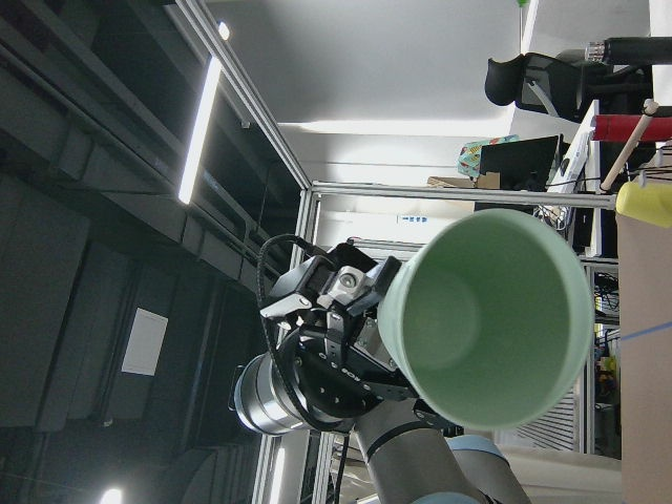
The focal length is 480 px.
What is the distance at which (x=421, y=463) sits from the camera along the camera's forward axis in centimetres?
39.7

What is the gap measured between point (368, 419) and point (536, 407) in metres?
0.28

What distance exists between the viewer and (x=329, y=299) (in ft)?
0.86

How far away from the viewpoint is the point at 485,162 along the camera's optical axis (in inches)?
85.77

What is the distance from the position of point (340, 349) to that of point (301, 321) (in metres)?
0.05

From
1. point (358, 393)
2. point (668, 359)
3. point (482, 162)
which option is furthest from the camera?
point (482, 162)

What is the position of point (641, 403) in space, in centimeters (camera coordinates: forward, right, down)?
(112.3, 70.9, 35.7)

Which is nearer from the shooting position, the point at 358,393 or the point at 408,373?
the point at 408,373

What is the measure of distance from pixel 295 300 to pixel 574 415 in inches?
78.14

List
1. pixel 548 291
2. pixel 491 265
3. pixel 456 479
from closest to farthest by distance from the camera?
pixel 548 291
pixel 491 265
pixel 456 479

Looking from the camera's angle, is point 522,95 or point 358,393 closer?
point 358,393

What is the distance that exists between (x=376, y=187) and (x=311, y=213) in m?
0.23

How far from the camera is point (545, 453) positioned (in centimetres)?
176.3

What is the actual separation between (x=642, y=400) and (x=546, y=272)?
1165 mm

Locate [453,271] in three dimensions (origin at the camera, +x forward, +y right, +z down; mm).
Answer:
(242, 58, 11)

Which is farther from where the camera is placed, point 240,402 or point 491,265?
point 240,402

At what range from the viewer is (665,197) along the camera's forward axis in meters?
0.82

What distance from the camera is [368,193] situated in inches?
60.17

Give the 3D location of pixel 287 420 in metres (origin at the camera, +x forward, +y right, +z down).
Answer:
(0.416, -0.042, 0.146)

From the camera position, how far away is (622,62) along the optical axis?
132.0cm

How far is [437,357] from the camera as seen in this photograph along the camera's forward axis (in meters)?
0.25

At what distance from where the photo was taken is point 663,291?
1047 millimetres

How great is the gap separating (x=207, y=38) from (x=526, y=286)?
0.83 meters
